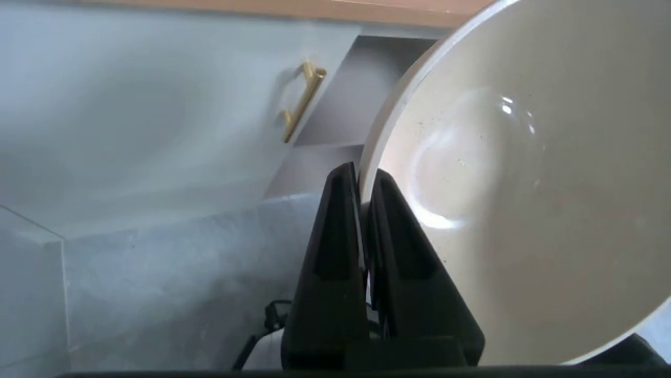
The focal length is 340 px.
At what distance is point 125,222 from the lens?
0.662 metres

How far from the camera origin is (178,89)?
31.0cm

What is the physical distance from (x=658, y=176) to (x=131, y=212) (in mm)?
694

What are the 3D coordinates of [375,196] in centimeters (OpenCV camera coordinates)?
(1.2, 0.1, 9.8)

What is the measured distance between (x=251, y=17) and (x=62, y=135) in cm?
22.8

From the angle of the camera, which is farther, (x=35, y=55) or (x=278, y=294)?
(x=278, y=294)

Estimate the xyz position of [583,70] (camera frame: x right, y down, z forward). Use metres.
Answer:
(0.100, -0.049, 0.136)

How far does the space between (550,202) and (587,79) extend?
5.6 cm

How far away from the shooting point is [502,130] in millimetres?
154

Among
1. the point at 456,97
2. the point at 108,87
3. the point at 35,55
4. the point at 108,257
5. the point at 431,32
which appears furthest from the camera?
the point at 108,257

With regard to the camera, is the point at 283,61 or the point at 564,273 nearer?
the point at 564,273

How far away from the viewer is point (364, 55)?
2.402 feet

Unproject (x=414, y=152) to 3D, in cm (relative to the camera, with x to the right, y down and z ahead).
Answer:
(3.4, -1.7, 14.4)

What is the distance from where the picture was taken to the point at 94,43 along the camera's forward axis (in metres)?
0.228

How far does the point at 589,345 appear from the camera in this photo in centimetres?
13.6

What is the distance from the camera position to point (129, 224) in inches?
26.76

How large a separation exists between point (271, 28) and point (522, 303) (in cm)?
24.9

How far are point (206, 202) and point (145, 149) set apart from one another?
30.2 centimetres

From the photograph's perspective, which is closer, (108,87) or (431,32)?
(108,87)

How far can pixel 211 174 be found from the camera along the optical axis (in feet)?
1.807

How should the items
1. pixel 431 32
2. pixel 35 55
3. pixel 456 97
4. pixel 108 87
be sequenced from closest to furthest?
pixel 456 97, pixel 35 55, pixel 108 87, pixel 431 32

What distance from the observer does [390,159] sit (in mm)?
136

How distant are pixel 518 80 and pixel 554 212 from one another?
6.6cm
